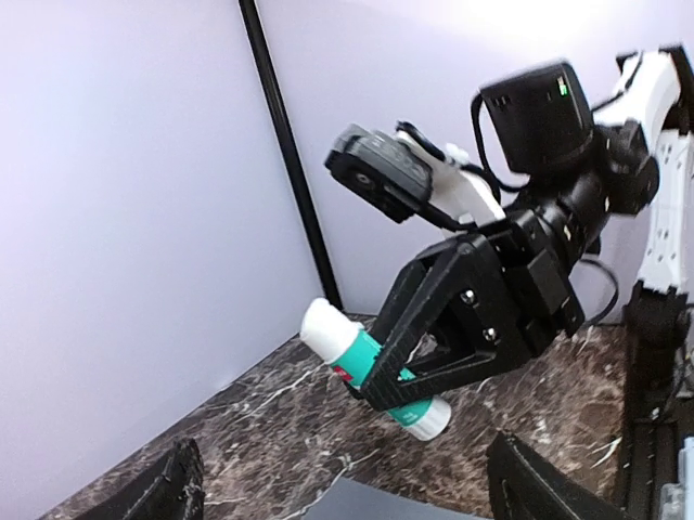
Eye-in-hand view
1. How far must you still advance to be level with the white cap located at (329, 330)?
~0.071 meters
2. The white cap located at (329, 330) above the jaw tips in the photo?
yes
